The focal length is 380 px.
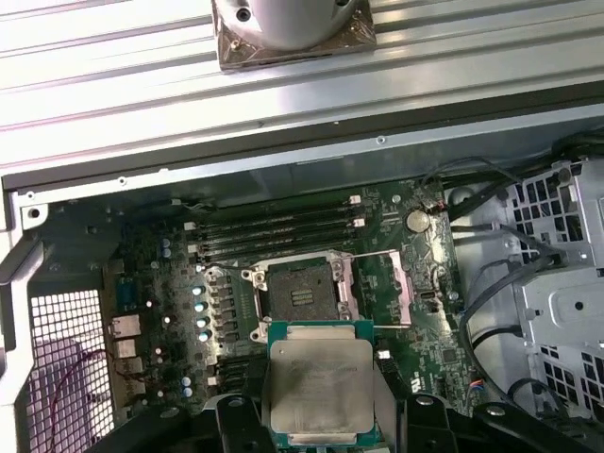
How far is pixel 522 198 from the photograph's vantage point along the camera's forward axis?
0.328m

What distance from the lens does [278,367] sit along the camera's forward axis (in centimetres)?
15.8

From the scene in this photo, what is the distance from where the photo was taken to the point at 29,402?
0.214 m

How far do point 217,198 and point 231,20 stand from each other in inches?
6.91

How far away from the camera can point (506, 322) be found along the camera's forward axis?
1.127ft

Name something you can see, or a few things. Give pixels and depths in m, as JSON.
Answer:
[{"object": "cpu", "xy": [319, 385], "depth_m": 0.157}]

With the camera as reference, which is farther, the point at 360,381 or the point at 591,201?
the point at 591,201

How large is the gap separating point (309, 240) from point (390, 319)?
0.332ft

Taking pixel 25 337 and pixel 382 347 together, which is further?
pixel 382 347

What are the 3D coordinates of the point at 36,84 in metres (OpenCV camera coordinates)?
(-0.268, -0.149, 0.377)

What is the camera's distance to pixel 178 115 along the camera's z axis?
0.378 metres

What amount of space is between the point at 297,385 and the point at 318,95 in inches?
11.65

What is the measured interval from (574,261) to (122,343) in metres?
0.358

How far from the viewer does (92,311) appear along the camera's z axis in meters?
0.292

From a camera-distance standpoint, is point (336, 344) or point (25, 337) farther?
point (25, 337)

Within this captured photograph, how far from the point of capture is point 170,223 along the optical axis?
1.130 ft

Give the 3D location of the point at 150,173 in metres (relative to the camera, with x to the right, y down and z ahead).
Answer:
(-0.079, -0.030, 0.197)

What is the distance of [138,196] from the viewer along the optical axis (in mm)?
265
